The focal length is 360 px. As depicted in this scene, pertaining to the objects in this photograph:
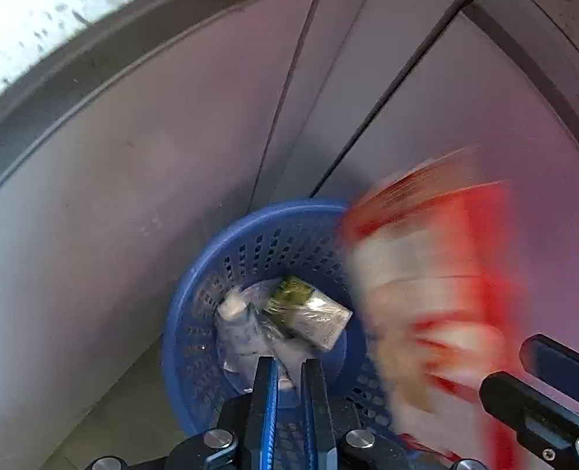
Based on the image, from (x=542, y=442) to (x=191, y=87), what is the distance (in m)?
0.174

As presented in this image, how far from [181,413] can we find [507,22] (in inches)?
12.38

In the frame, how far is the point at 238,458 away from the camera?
0.227ft

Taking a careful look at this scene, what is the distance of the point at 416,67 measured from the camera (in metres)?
0.190

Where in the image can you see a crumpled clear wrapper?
[309, 312]

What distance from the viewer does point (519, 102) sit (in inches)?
6.04

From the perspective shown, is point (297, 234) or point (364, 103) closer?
point (364, 103)

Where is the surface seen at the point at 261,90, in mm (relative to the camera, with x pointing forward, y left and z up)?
(188, 15, 81)

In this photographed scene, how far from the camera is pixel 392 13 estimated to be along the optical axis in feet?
0.563

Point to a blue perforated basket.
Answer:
(222, 283)

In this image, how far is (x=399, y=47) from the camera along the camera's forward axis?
188mm

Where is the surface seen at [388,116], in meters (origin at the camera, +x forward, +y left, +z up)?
(0.239, -0.069, 0.085)

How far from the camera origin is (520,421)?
86 mm

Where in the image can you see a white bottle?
(237, 318)

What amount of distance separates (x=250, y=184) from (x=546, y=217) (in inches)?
9.86

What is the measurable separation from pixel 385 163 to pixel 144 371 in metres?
0.511

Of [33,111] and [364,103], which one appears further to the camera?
[364,103]

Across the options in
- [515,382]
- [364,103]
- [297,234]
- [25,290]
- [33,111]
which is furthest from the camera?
[297,234]

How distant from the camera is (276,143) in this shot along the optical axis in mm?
300

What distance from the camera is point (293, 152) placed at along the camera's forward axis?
14.65 inches
